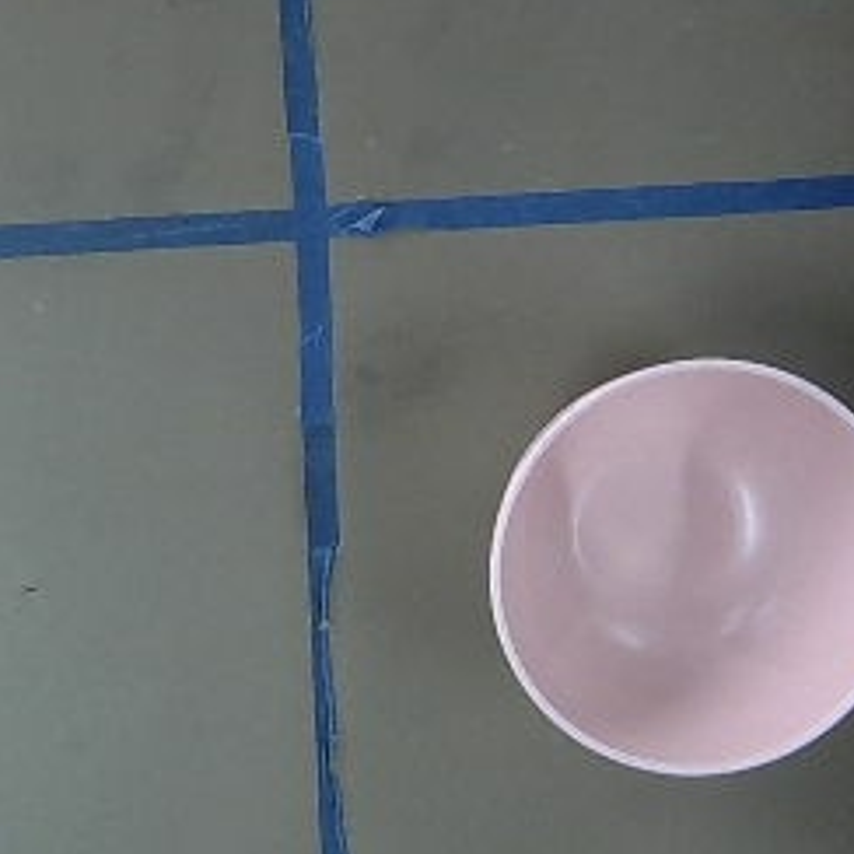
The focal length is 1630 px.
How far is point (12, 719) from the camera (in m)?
0.511
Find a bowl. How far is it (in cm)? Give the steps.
Location: (705, 554)
Edge pixels: (701, 362), (701, 775)
Size in pixels = 775 - 362 = 413 px
Actual size: about 11.8 cm
Depth = focal length * actual size / size in pixels = 1630 * 11.8 / 413 = 46.6 cm
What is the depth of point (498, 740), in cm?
51.8
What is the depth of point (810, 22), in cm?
48.6
